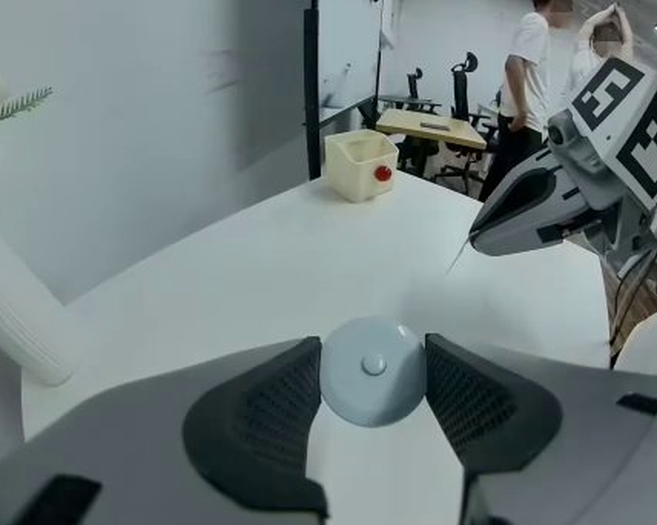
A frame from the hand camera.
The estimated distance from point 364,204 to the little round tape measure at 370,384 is 14.6 inches.
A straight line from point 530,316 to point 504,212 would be 6.4 inches long.
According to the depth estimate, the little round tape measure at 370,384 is 3.5 inches from the camera.
